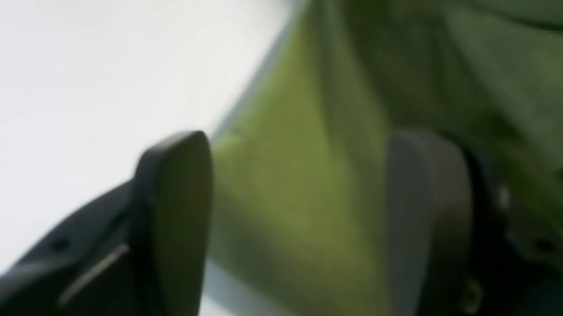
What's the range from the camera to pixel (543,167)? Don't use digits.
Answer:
Nineteen centimetres
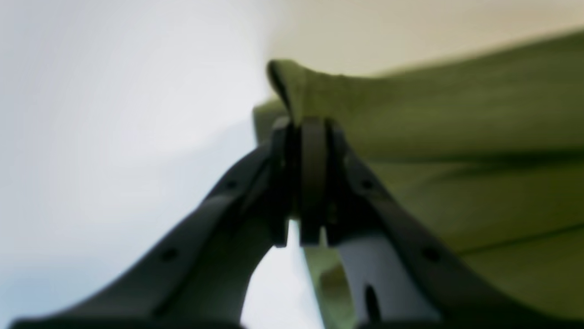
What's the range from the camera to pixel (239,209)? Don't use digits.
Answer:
Eight centimetres
